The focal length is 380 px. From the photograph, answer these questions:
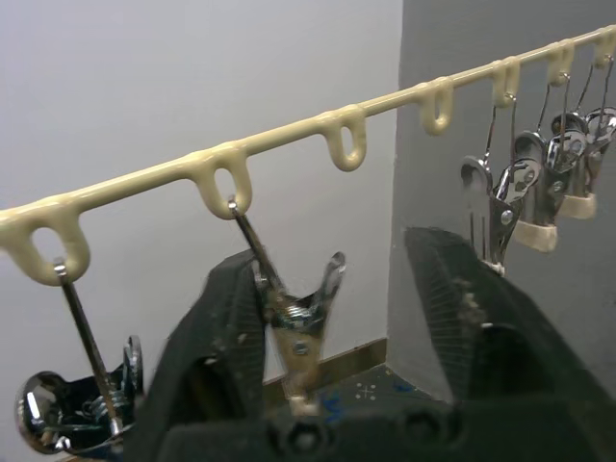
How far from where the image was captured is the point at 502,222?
0.629 ft

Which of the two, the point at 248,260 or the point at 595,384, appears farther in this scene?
the point at 248,260

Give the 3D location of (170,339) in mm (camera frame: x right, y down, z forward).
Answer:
(-27, 22, 74)

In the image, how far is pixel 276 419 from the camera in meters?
0.060

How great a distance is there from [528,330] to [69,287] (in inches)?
4.75

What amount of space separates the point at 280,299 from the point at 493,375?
0.052 metres

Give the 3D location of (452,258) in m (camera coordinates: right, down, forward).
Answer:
(0.031, 0.007, 0.081)

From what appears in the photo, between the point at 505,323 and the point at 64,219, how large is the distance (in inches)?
4.23

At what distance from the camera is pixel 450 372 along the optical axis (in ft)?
0.251

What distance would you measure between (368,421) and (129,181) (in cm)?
8.8

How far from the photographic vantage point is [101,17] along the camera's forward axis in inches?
24.22

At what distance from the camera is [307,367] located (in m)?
0.105

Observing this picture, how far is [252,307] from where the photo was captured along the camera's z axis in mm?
85

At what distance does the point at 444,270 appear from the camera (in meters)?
0.078

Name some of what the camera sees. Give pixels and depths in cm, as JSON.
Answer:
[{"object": "clip", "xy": [294, 322], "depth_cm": 9.8}]

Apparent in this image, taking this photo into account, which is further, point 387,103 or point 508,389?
point 387,103

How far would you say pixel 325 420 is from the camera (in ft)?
0.190

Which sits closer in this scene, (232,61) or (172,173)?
(172,173)
